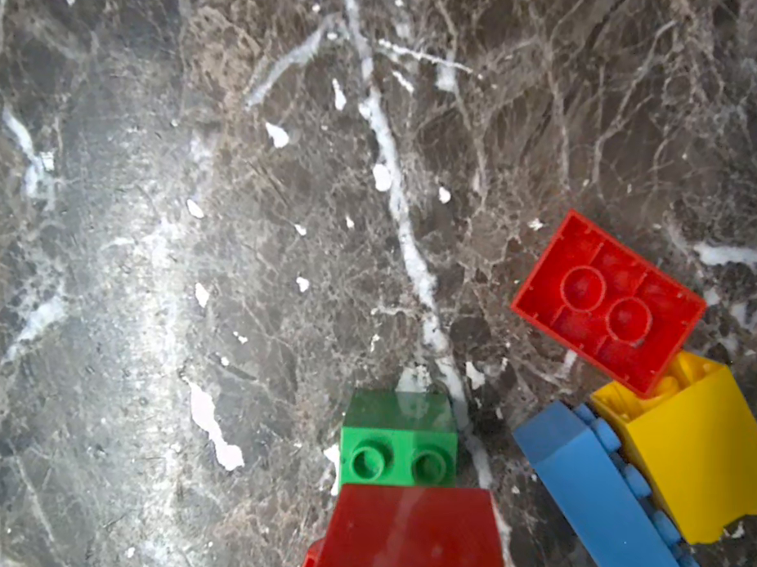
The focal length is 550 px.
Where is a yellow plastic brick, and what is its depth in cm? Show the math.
Position in the image: (695, 449)
Endpoints: (645, 473), (750, 410)
Apparent size = sqrt((750 - 645)^2 + (473 - 410)^2) = 122 px
Actual size ≈ 3.3 cm
Depth = focal length * actual size / apparent size = 550 * 3.3 / 122 = 14.9 cm
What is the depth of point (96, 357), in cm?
18.4
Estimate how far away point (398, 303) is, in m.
0.182
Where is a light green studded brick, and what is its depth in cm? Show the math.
Position in the image: (398, 444)
Endpoints: (340, 436), (458, 439)
Apparent size = sqrt((458 - 340)^2 + (439 - 436)^2) = 118 px
Actual size ≈ 3.1 cm
Depth = focal length * actual size / apparent size = 550 * 3.1 / 118 = 14.4 cm
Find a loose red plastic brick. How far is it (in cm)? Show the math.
Position in the image: (604, 301)
Endpoints: (540, 259), (677, 352)
Apparent size = sqrt((677 - 540)^2 + (352 - 259)^2) = 166 px
Actual size ≈ 4.7 cm
Depth = focal length * actual size / apparent size = 550 * 4.7 / 166 = 15.6 cm
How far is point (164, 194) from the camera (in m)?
0.179
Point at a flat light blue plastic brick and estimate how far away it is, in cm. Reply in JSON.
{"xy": [609, 524], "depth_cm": 15.6}
